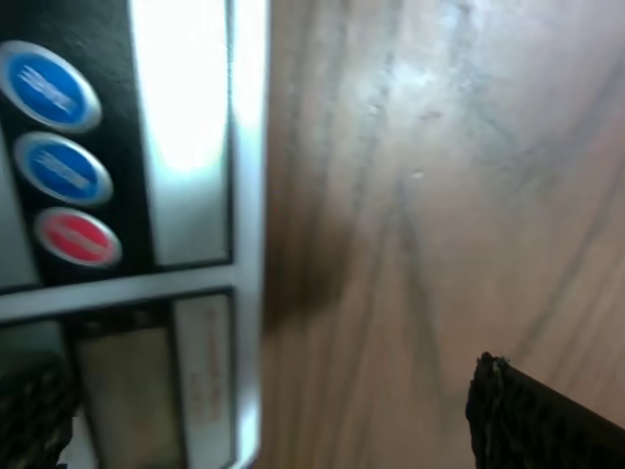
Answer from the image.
What move do the gripper fingers need, in their own frame, to reach the white rectangular digital scale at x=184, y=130?
(A) left by 0.017 metres, down by 0.055 metres, forward by 0.010 metres
(B) left by 0.017 metres, up by 0.055 metres, forward by 0.010 metres
=> B
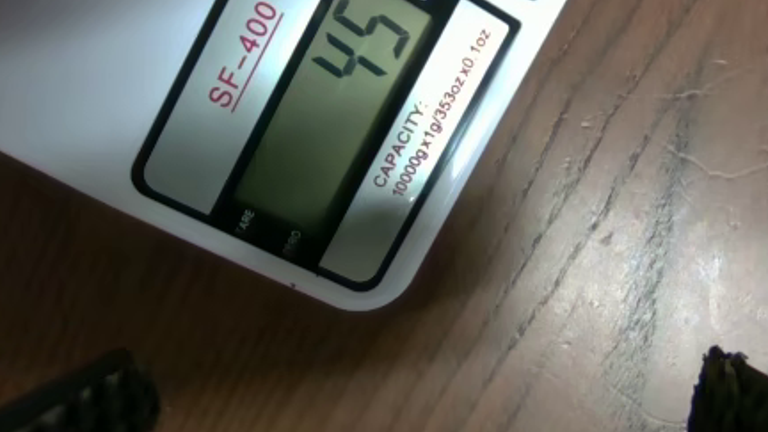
What move do the gripper fingers need, in their own frame, to reach the grey LCD display at x=336, y=91?
(A) left by 0.018 metres, down by 0.037 metres, forward by 0.046 metres
(B) left by 0.018 metres, up by 0.037 metres, forward by 0.046 metres
=> B
